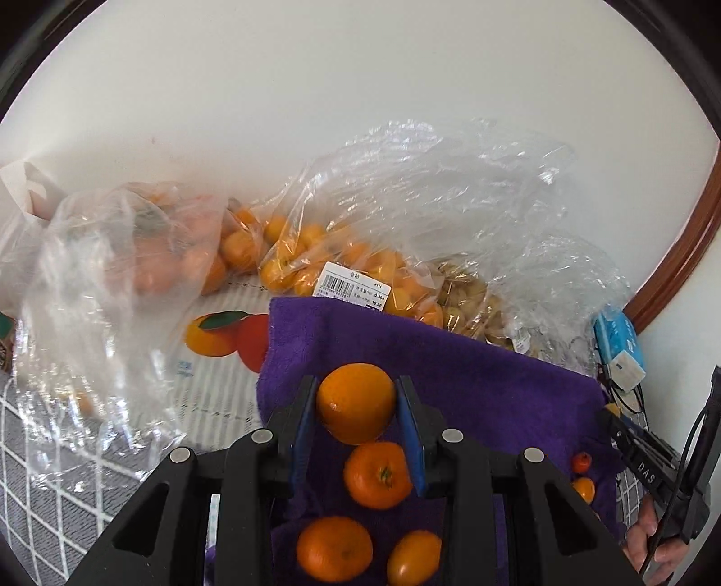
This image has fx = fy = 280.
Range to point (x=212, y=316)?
20.2 cm
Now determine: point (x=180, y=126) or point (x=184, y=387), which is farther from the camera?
point (x=180, y=126)
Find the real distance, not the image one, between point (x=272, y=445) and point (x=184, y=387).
13.0 cm
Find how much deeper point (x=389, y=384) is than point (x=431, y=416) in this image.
2.1 cm
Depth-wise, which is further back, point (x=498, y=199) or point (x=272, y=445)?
point (x=498, y=199)
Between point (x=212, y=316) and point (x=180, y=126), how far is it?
20.1 cm
